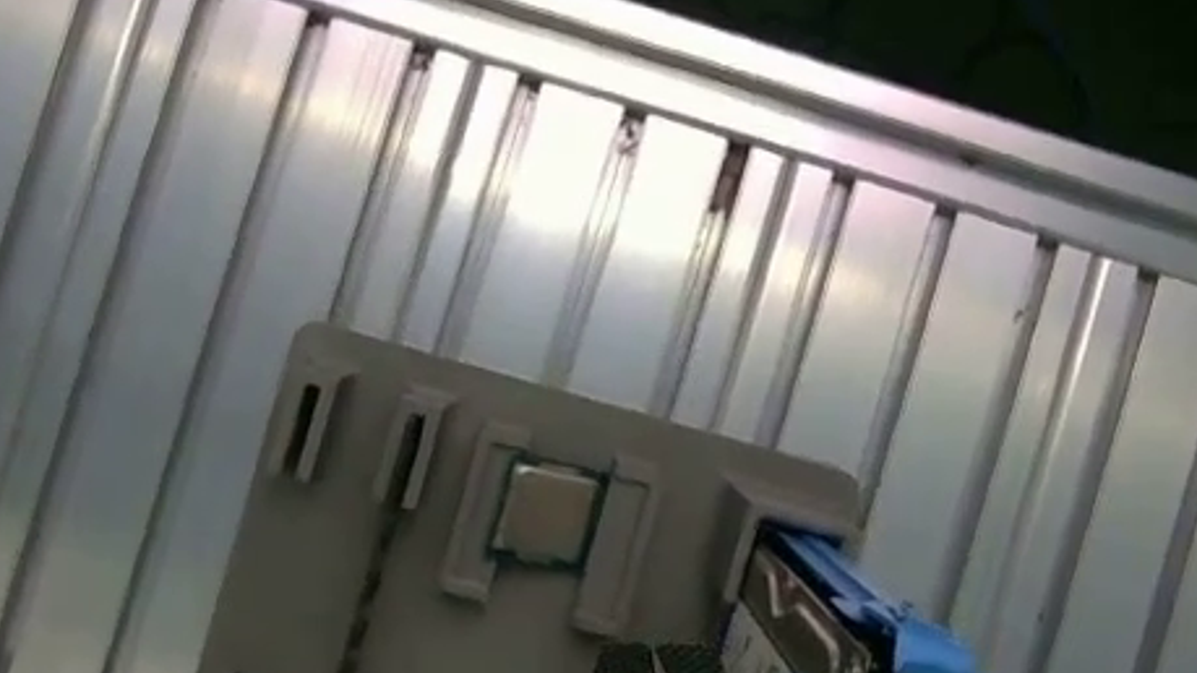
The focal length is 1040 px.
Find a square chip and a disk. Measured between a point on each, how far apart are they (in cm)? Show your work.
Square chip: pixel (538, 515), depth ≈ 35.4 cm
Disk: pixel (804, 663), depth ≈ 25.4 cm
Offset across the image ≈ 7.1 cm
Depth offset = 35.4 - 25.4 = 10.0 cm
Total distance = sqrt(offset across the image^2 + depth offset^2) = sqrt(7.1^2 + 10.0^2) = 12.3 cm
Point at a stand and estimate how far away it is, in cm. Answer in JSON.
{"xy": [384, 593], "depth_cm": 36.1}
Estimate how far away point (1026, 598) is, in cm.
37.8
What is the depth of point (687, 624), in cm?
35.9
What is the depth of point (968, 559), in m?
0.379
